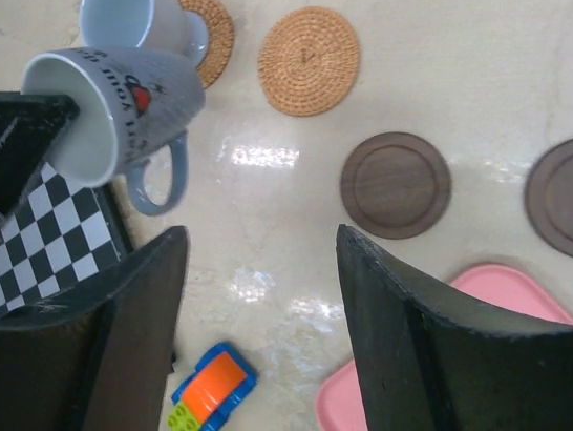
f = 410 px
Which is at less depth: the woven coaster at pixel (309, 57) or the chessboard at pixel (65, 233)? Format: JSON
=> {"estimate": "woven coaster"}
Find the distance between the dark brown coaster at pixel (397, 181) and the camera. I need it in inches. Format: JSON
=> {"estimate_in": 13.6}
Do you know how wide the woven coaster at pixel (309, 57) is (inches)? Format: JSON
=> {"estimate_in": 3.8}
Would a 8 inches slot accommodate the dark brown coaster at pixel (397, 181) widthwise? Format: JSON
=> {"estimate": true}
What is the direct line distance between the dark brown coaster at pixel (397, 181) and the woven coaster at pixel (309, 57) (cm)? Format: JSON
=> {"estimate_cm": 13.7}
